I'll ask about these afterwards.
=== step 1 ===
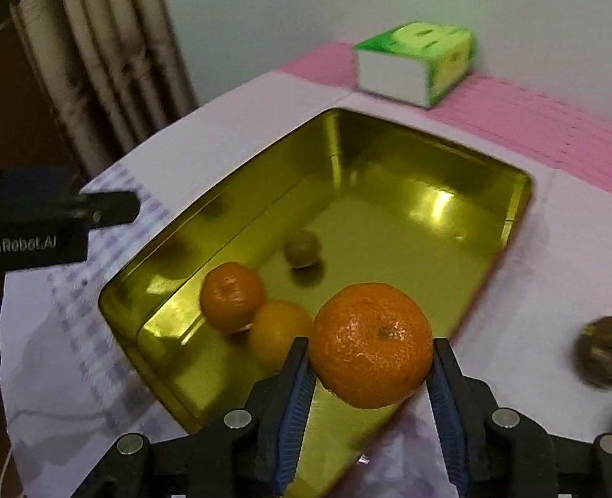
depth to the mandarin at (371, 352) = 0.098 meters
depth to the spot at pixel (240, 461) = 0.071 meters
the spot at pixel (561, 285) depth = 0.197 meters
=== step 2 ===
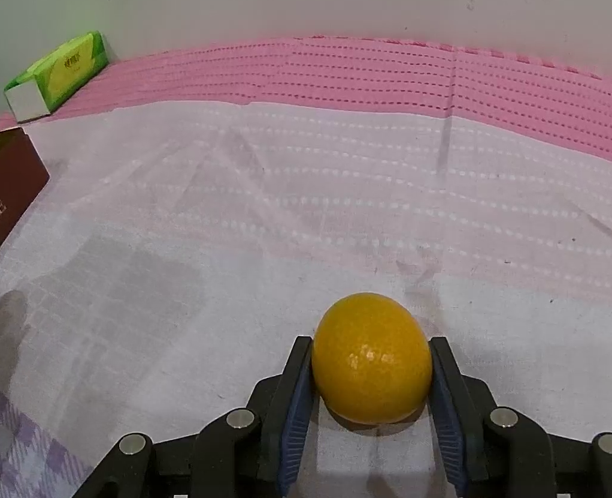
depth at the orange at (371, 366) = 0.093 meters
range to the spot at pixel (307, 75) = 0.282 meters
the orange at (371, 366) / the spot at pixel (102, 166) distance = 0.240 meters
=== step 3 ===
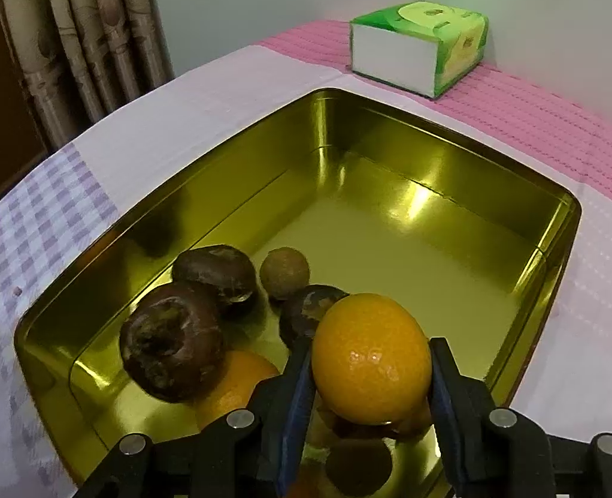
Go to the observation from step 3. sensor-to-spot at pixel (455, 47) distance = 0.278 meters
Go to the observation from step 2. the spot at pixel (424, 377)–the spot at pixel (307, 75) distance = 0.261 meters
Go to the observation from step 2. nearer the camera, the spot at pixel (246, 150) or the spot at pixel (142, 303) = the spot at pixel (142, 303)
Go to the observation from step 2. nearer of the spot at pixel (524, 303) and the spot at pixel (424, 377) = the spot at pixel (424, 377)
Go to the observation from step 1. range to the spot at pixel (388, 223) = 0.259 meters
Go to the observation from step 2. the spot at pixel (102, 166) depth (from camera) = 0.238 meters
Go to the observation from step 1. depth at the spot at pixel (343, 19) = 0.506 meters
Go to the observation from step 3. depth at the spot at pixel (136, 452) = 0.067 meters
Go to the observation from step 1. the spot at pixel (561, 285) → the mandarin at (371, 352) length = 0.177 meters
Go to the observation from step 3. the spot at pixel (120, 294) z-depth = 0.182 meters
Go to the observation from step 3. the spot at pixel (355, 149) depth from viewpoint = 0.246 meters
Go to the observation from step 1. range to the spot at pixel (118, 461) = 0.064 meters
